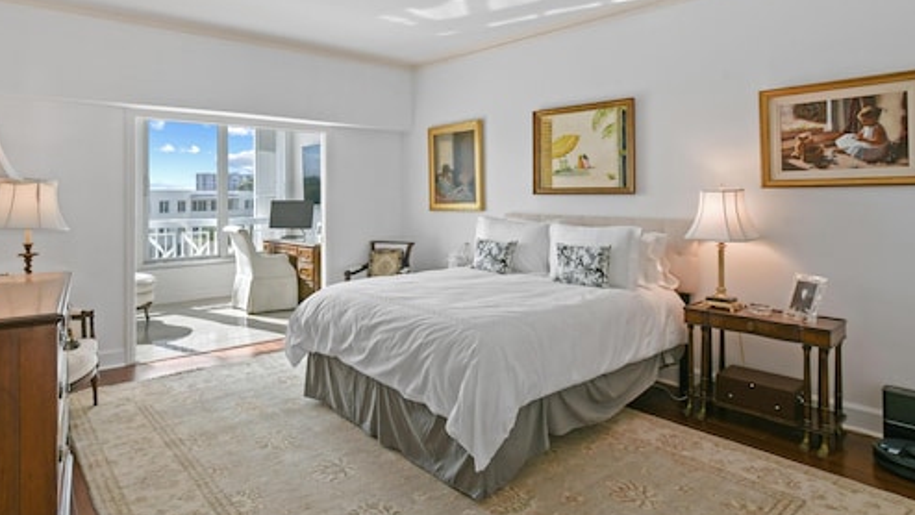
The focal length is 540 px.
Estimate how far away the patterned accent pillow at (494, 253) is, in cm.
440.2
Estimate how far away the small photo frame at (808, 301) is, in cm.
313.7
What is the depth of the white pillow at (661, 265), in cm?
377.3
